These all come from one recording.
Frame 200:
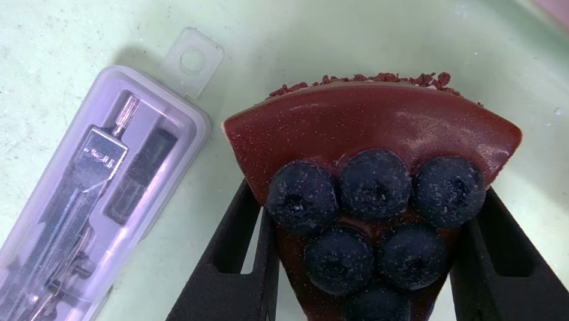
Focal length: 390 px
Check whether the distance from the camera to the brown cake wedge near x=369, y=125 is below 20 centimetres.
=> Yes
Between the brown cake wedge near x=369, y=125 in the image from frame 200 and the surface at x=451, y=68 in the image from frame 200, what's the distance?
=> Approximately 5.7 centimetres
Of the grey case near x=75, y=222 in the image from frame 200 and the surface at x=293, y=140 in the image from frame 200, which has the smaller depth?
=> The surface at x=293, y=140 in the image from frame 200
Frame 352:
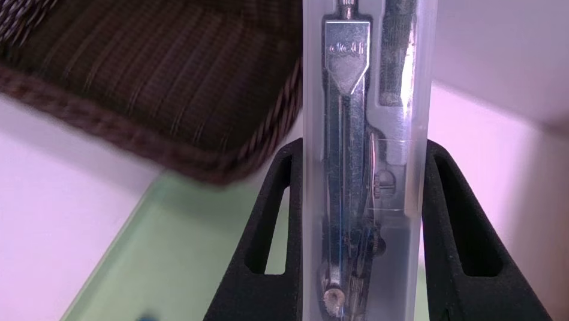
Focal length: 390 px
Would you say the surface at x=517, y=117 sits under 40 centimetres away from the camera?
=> Yes
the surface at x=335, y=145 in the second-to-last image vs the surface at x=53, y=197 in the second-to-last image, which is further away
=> The surface at x=53, y=197 in the second-to-last image
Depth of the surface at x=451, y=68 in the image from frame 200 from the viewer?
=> Approximately 12.7 centimetres
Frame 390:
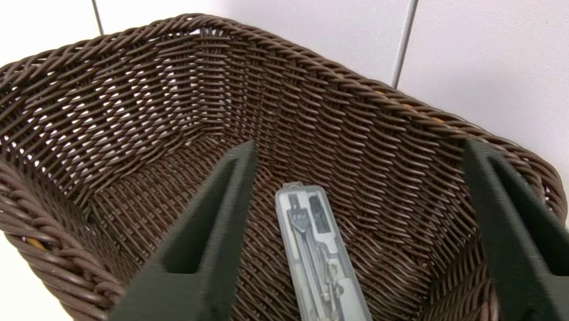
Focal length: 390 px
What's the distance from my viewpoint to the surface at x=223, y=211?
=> Approximately 9.5 centimetres
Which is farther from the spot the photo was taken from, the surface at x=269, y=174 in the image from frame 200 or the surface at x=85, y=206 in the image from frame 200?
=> The surface at x=85, y=206 in the image from frame 200
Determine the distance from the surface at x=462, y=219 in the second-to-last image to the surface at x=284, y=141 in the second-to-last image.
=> Approximately 14.3 centimetres
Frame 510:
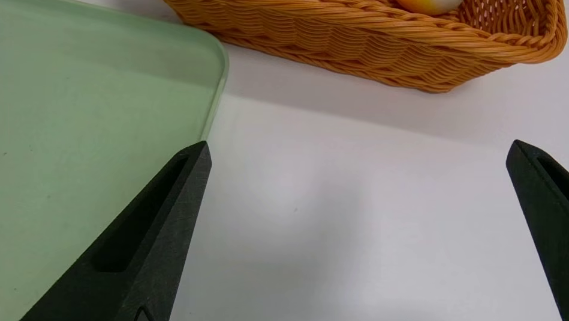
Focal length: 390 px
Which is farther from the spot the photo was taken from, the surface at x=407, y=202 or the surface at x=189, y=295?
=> The surface at x=407, y=202
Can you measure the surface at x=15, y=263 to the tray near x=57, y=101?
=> Approximately 10.8 centimetres
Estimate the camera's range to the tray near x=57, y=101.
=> Approximately 27.6 centimetres
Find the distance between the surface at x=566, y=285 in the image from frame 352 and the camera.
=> Approximately 27.3 centimetres
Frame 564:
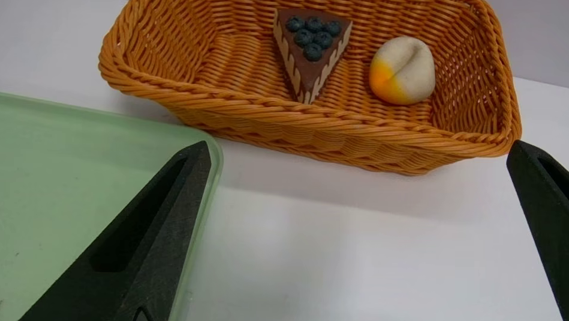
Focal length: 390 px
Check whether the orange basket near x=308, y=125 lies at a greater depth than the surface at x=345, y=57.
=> No
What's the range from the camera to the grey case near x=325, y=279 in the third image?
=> Approximately 22.2 centimetres
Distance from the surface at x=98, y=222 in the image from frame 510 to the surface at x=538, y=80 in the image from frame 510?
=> Approximately 36.4 centimetres
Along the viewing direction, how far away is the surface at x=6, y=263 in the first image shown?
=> Approximately 13.9 centimetres
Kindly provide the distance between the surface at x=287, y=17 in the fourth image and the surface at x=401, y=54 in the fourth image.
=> Approximately 8.0 centimetres
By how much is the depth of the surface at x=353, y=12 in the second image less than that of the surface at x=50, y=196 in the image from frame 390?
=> 13.5 centimetres
